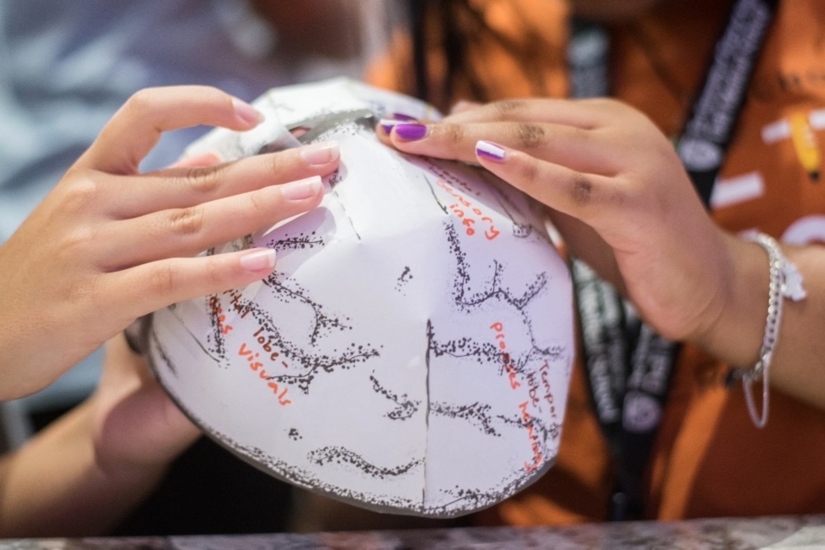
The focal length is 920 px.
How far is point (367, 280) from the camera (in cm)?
27.0
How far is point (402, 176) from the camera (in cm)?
28.6
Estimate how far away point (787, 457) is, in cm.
38.0
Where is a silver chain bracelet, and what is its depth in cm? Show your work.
Pixel: (775, 299)
Edges: (754, 423), (777, 243)
Size in the image = √((777 − 754)² + (423 − 243)²) = 181 px
Real size ≈ 6.7 cm
Distance = focal length × real size / size in the image = 920 × 6.7 / 181 = 34.1 cm
